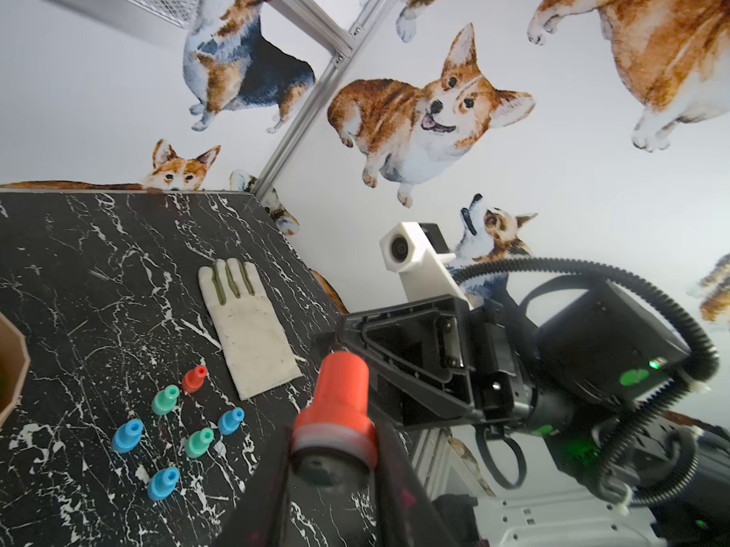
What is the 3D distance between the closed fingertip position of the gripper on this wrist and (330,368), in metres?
0.02

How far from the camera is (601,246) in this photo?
57.4cm

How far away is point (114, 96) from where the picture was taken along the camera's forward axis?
41.7 cm

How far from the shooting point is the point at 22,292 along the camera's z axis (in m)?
0.33

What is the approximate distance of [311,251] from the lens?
83.5 cm

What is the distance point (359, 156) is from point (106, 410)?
639mm

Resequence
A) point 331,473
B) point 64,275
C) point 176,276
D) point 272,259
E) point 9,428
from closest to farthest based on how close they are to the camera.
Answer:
1. point 331,473
2. point 9,428
3. point 64,275
4. point 176,276
5. point 272,259

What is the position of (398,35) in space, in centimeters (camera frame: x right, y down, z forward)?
(6.6, -46.9, 64.3)

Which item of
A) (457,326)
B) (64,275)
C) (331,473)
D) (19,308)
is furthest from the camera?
(64,275)

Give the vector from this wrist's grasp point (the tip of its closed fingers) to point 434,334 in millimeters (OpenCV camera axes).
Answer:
(49, -15, 90)

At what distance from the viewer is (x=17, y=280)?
33.4cm

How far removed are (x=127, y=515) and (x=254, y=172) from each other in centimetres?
69.5

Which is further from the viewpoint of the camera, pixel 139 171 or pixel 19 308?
pixel 139 171

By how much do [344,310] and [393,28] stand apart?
615mm

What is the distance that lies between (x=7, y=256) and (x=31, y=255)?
0.02 m

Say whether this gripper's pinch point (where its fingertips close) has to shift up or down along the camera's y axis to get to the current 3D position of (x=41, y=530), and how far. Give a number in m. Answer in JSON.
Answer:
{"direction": "down", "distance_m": 0.166}

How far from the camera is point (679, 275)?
1.765 ft

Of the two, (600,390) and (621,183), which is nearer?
(600,390)

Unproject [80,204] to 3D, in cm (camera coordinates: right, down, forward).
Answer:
(-45.4, -10.3, 44.4)

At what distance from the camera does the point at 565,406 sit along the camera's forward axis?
0.708 feet

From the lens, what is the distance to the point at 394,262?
255 mm

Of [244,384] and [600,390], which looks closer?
[600,390]

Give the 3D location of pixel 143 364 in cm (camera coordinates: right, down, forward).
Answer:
(-29.5, 11.3, 38.2)

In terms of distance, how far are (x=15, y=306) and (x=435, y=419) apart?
468mm

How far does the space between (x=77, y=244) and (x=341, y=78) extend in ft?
2.00

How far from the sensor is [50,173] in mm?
429

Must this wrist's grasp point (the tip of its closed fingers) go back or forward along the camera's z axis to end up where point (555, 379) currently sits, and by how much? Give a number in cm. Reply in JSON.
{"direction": "forward", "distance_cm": 11.6}
